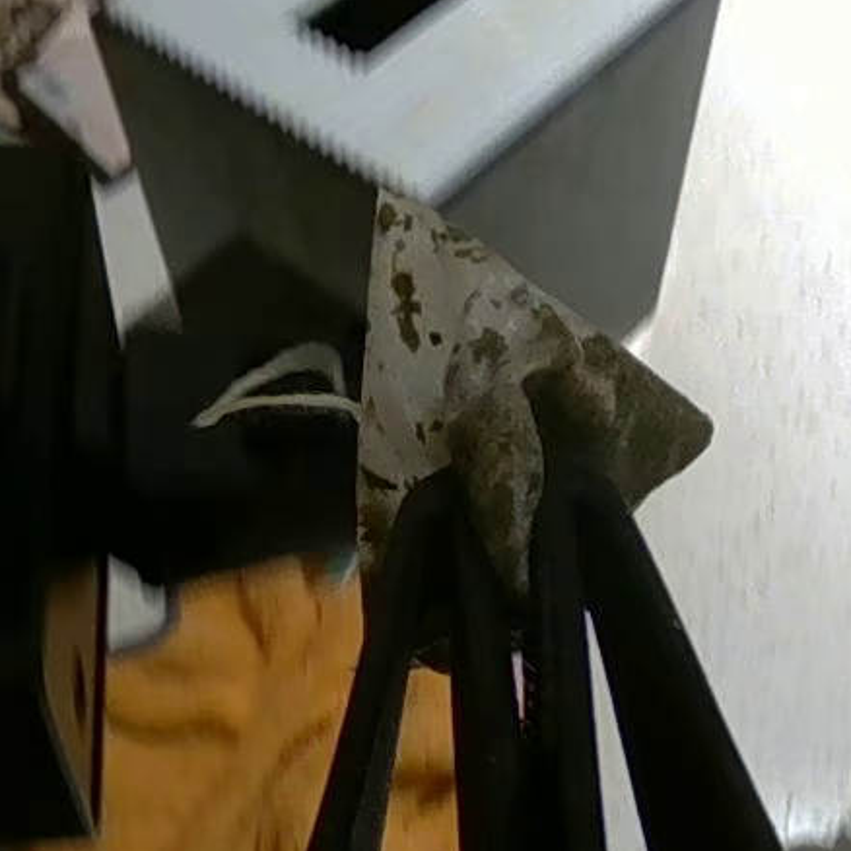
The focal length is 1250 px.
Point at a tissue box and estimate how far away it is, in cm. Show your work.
Position in the image: (424, 28)
Edges: (99, 26), (695, 115)
Size in pixels = √((695 - 99)² + (115 - 26)²) = 603 px
True size ≈ 18.7 cm
Distance = focal length × true size / size in pixels = 1250 × 18.7 / 603 = 38.8 cm
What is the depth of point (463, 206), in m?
0.332
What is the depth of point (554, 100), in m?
0.340
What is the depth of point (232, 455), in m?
0.191
